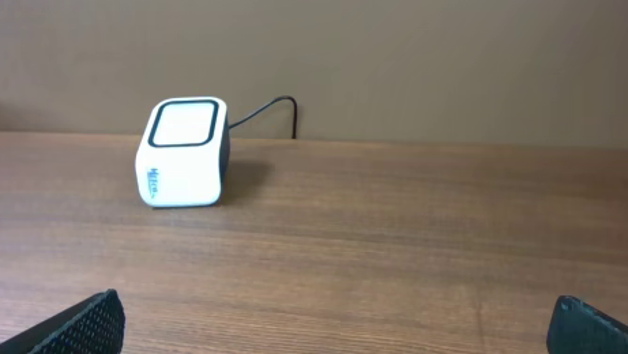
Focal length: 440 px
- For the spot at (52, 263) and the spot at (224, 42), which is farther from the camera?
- the spot at (224, 42)
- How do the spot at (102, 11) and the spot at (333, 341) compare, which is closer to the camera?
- the spot at (333, 341)
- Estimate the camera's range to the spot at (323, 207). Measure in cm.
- 48.2 centimetres
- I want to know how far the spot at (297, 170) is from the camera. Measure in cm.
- 55.9 centimetres
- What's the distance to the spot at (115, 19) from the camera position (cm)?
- 60.6 centimetres
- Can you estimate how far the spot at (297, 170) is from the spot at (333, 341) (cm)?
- 26.9 centimetres
